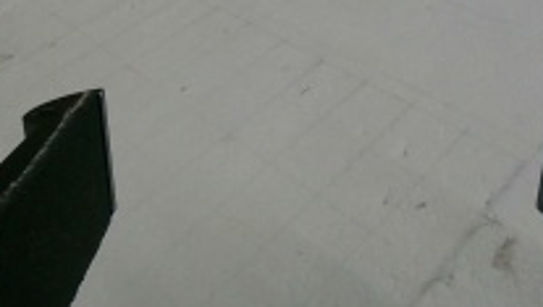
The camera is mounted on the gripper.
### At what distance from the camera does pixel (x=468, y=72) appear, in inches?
Approx. 7.8 inches

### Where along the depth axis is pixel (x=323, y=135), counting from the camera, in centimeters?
Approx. 18.6 centimeters

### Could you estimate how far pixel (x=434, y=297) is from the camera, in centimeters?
Approx. 14.7 centimeters

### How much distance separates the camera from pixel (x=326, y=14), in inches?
Approx. 9.1 inches

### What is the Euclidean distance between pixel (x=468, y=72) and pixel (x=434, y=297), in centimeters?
Approx. 8.8 centimeters

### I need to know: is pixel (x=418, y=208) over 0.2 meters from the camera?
Nope

